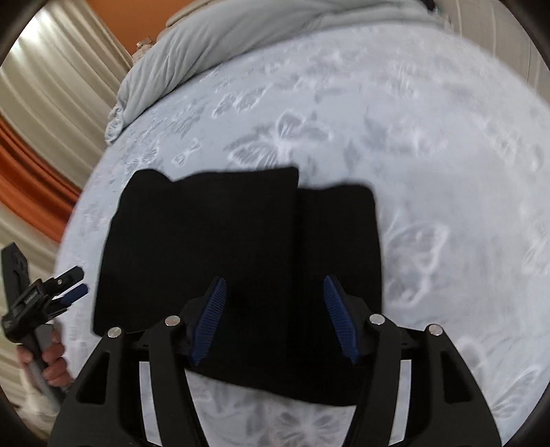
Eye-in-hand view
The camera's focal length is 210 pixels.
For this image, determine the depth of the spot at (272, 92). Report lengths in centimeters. 34.5 centimeters
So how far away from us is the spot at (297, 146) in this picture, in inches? 9.6 inches
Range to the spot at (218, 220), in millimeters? 193 millimeters
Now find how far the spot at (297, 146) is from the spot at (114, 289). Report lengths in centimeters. 29.2 centimeters
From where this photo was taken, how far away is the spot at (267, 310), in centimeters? 14.7 centimeters
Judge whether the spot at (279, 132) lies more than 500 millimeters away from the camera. no
